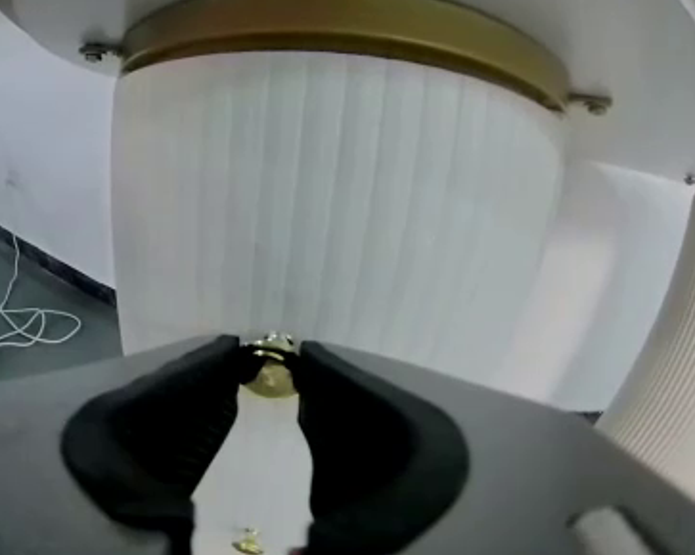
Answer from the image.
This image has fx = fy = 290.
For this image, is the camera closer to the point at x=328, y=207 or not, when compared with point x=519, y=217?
Yes
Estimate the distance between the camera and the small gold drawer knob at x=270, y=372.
11 cm
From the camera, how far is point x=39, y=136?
66 cm
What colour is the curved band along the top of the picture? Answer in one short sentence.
The curved band is gold.
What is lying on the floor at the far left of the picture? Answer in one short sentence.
It is a loosely coiled white cable.
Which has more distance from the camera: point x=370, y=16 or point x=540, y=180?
Point x=540, y=180
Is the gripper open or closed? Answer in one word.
Open
